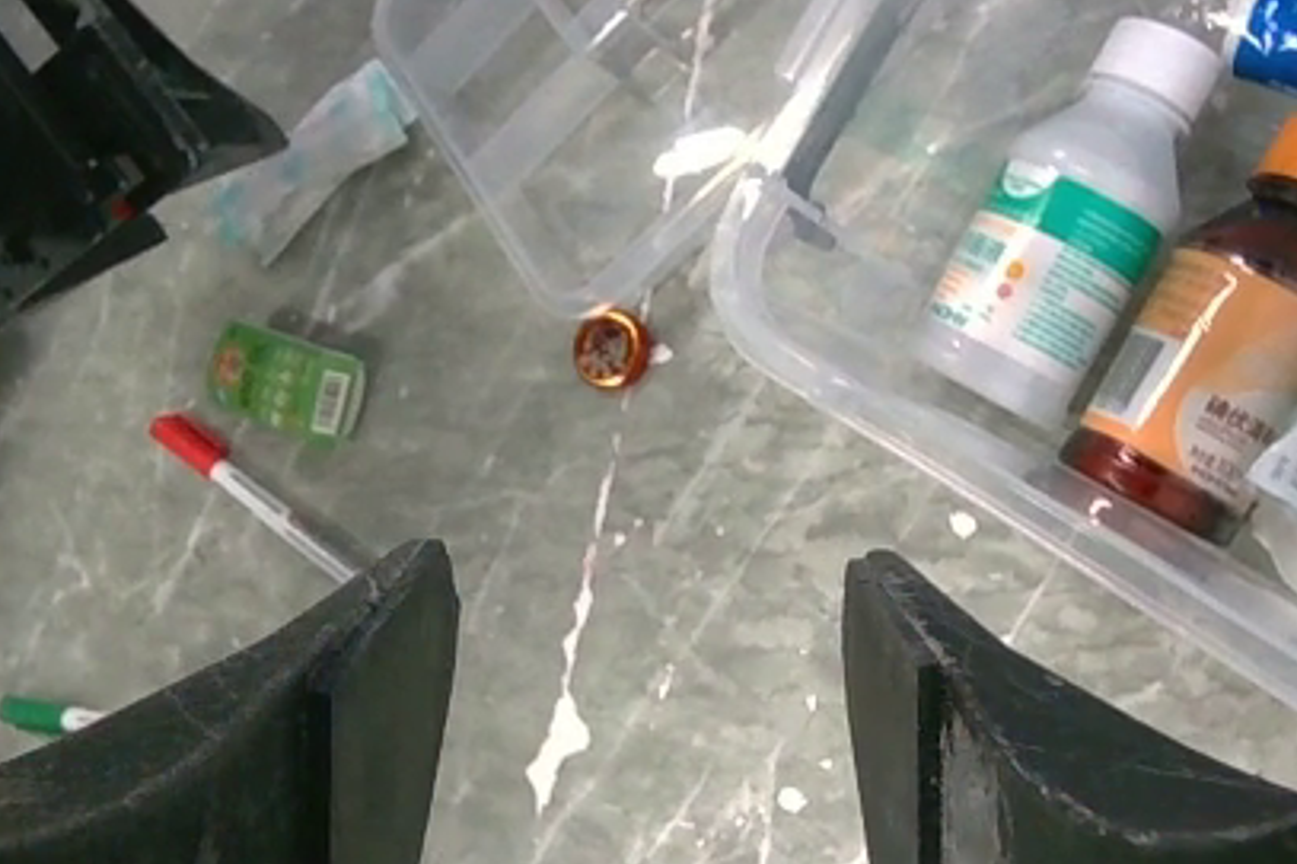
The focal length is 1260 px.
max dimension of the white bottle seen at (1043, 272) (inches)	3.9
distance the brown bottle seen at (1250, 317) to the white bottle seen at (1043, 272) (inches)	1.9
the white bottle seen at (1043, 272) width (real) (inches)	1.7
the brown bottle seen at (1250, 317) depth (inches)	10.9
